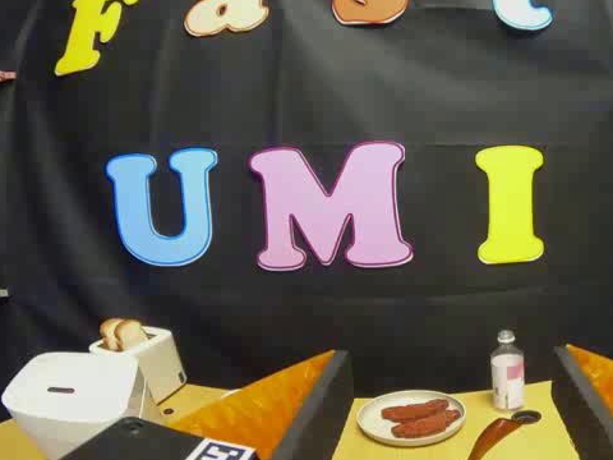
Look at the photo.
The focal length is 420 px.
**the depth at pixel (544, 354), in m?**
0.840

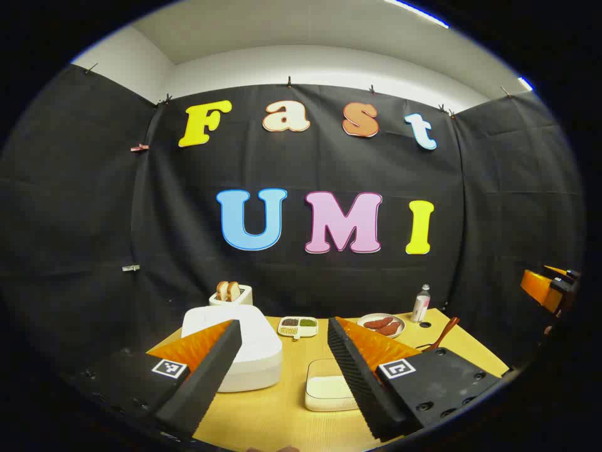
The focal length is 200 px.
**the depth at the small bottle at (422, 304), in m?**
0.653

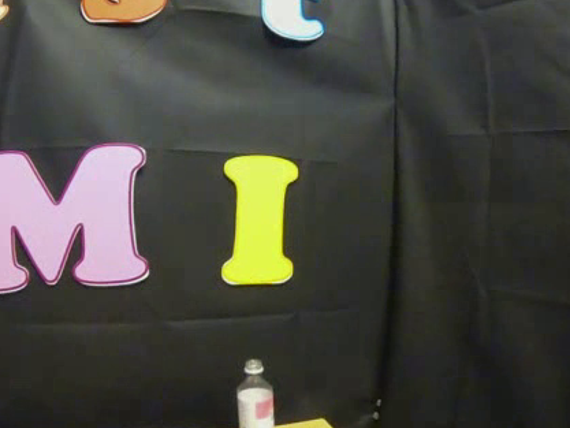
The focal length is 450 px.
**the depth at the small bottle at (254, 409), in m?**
0.617

